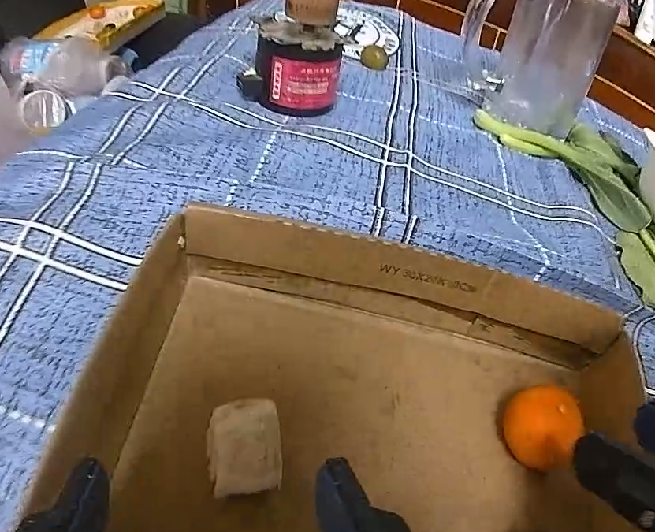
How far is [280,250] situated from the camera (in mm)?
192

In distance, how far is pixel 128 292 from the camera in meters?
0.15

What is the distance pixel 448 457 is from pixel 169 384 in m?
0.11

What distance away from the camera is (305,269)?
197 mm

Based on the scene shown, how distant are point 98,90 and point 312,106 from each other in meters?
0.61

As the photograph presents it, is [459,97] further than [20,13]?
No

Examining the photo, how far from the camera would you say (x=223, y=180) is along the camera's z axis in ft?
0.84

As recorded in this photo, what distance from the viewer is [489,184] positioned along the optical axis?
1.032 feet

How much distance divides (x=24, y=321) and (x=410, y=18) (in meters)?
0.53

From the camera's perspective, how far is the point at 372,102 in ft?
1.18

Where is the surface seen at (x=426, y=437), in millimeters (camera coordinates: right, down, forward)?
(40, 63, 175)

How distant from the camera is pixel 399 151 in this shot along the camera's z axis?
0.31 metres

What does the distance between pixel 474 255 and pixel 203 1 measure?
113.7cm

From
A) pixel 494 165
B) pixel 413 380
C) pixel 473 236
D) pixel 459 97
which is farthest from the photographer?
pixel 459 97

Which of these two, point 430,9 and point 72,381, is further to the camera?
point 430,9

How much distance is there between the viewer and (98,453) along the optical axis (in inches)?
5.18

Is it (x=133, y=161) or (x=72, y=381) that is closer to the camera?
(x=72, y=381)

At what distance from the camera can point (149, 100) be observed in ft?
0.96

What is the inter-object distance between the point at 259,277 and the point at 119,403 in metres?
0.08

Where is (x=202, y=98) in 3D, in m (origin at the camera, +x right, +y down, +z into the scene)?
(-0.079, -0.117, 0.310)

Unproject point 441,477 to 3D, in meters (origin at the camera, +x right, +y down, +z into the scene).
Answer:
(0.046, 0.075, 0.165)

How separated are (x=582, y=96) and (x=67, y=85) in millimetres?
755

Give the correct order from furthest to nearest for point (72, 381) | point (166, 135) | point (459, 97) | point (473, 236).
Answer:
point (459, 97), point (166, 135), point (473, 236), point (72, 381)
